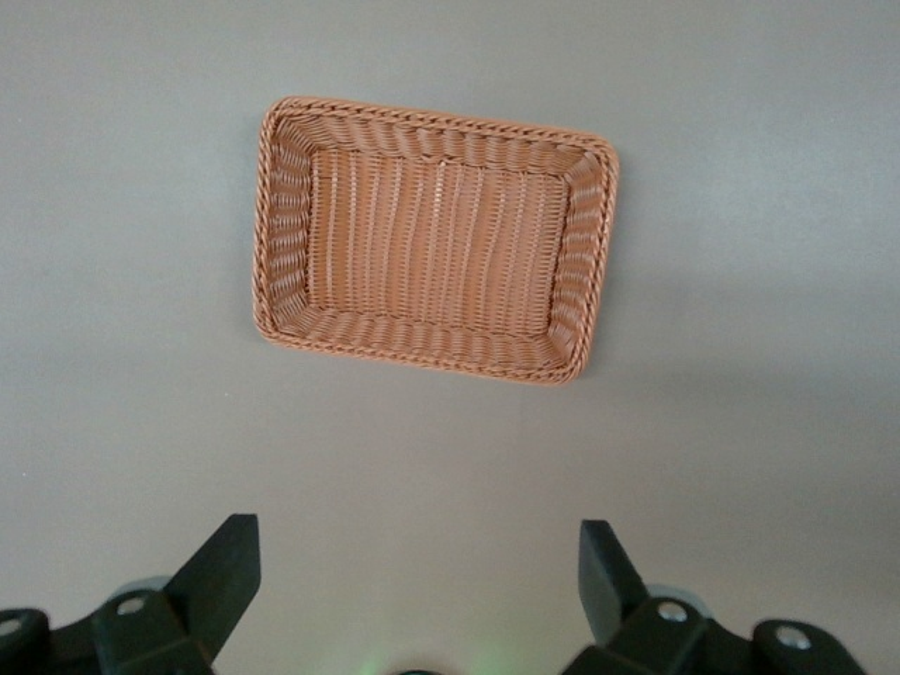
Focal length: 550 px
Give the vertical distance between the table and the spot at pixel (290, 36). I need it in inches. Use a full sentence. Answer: Relative to the table, the height of the spot at pixel (290, 36) is 0.0 inches.
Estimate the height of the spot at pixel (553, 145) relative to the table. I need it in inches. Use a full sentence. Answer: Measured up from the table, the spot at pixel (553, 145) is at 1.8 inches.
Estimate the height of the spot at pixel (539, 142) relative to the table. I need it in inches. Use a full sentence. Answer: Relative to the table, the height of the spot at pixel (539, 142) is 1.8 inches.
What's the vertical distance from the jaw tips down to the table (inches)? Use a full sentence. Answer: To bring its tips level with the table, the hand must descend 17.1 inches.
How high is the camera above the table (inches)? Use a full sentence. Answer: The camera is 22.9 inches above the table.
